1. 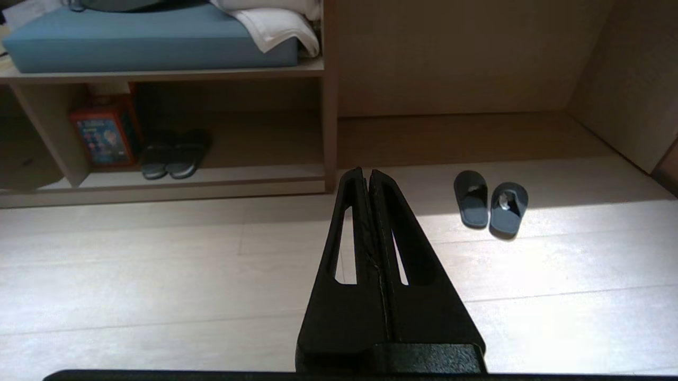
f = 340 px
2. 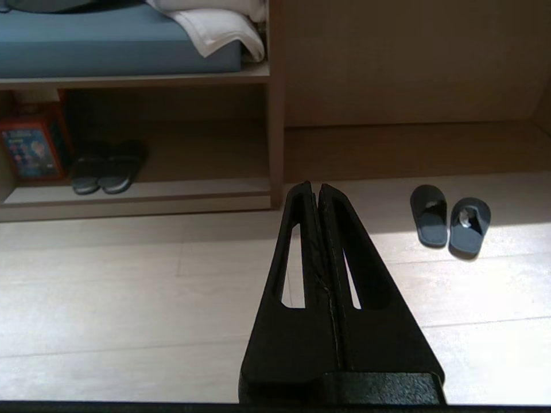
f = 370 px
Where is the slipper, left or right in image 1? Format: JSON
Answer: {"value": "right"}
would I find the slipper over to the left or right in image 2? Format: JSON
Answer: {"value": "right"}
